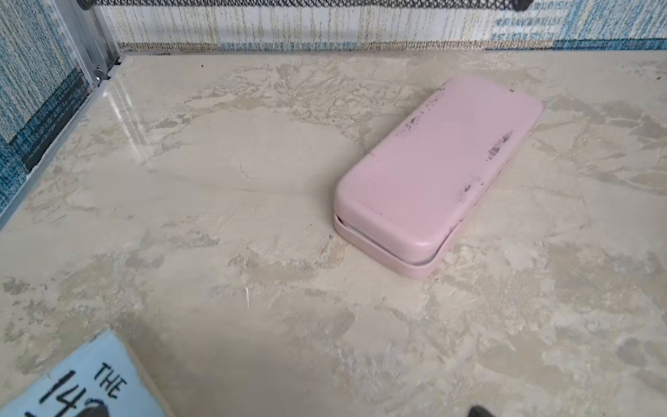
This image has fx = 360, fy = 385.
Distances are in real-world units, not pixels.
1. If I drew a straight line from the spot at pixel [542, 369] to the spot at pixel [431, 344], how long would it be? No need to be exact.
2 inches.
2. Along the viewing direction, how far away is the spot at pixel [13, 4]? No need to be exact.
12 inches.
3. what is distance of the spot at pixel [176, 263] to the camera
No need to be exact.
9 inches.
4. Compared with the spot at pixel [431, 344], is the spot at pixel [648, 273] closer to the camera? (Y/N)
N.
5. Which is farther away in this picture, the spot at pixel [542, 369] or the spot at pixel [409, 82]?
The spot at pixel [409, 82].
